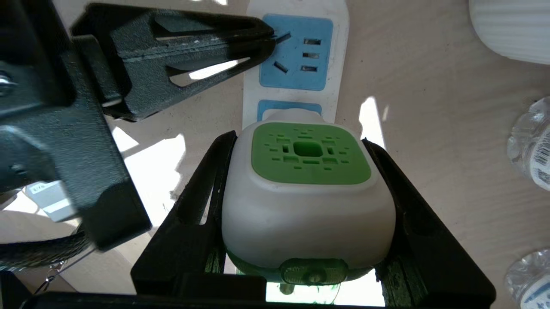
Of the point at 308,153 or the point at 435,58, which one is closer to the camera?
the point at 308,153

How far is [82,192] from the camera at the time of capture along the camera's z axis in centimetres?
9.9

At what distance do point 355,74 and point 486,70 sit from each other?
9.2cm

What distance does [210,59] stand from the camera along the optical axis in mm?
135

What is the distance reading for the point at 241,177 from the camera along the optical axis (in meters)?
0.080

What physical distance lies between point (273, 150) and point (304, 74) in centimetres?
10.6

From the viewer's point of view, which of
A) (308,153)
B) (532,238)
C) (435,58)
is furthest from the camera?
(532,238)

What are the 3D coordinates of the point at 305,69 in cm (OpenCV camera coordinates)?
(1.9, -5.5, 17.8)

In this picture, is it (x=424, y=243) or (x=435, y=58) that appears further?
(x=435, y=58)

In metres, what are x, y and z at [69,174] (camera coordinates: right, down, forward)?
(-0.073, 0.007, 0.097)

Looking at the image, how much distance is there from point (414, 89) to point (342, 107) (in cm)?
5.1

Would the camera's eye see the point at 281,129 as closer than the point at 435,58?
Yes

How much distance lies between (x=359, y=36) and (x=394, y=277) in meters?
0.144

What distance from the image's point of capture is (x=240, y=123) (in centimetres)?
19.5

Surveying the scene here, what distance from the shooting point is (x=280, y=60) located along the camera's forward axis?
0.573ft

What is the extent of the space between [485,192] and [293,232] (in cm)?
23.8

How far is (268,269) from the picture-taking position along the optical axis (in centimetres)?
7.4

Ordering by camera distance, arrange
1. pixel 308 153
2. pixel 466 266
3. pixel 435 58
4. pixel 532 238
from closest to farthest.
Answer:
pixel 466 266, pixel 308 153, pixel 435 58, pixel 532 238

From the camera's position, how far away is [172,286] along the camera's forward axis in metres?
0.061

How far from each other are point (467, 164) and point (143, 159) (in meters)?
0.251

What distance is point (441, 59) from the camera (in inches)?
7.17

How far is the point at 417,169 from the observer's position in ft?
0.722

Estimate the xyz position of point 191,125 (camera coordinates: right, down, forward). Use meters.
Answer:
(-0.059, -0.021, 0.193)
